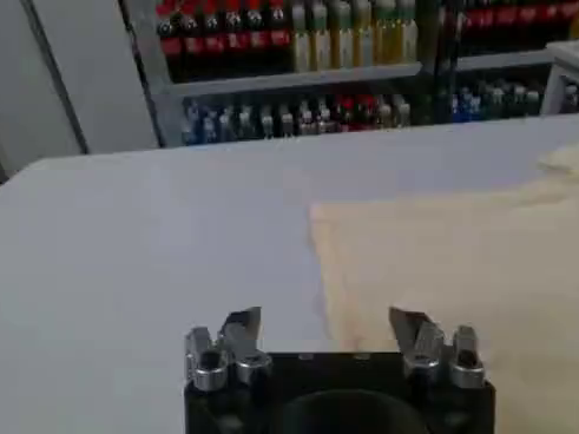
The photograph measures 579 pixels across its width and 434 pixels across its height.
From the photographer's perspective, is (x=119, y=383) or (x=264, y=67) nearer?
(x=119, y=383)

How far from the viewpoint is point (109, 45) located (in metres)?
1.844

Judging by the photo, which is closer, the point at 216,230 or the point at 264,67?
the point at 216,230

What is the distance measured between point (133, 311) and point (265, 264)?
0.131m

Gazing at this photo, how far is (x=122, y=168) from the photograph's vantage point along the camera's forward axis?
0.641 metres

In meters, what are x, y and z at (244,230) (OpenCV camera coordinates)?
(-0.052, 0.016, 0.456)

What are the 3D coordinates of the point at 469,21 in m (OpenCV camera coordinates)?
(0.606, -0.655, 1.286)

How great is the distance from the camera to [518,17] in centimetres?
128.1

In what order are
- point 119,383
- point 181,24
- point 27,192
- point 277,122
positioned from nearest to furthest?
point 119,383 → point 27,192 → point 181,24 → point 277,122

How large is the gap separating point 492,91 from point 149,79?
1.214 metres

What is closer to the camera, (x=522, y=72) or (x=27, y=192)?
(x=27, y=192)

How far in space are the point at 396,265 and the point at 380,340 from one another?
95mm

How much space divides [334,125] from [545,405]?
126.7cm

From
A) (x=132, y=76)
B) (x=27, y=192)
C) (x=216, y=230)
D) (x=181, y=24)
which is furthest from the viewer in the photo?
(x=132, y=76)

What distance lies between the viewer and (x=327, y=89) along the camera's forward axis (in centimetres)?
155.8

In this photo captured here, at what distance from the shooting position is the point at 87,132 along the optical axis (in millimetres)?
2056

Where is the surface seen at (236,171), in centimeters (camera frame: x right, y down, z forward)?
(-8.0, -6.8, 59.2)

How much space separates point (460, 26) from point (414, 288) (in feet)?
3.760

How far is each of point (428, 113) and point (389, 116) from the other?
13.7 cm

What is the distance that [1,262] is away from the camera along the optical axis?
0.447 metres

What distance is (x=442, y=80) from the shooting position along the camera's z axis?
128.9 cm

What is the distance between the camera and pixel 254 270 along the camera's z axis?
0.395m

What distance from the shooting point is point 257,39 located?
129.7 centimetres
